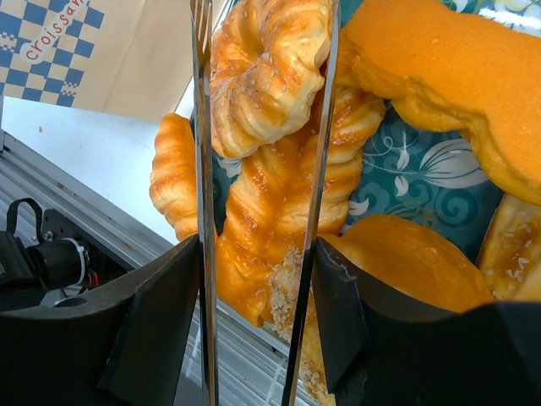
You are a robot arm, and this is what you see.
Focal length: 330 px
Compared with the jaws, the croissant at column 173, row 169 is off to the left.
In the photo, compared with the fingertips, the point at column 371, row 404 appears lower.
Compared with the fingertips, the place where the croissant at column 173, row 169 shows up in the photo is higher.
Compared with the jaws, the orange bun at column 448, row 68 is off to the right.
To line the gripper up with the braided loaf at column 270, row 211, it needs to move 0.2 inches to the right.
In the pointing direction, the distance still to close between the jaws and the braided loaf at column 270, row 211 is 3.3 inches.
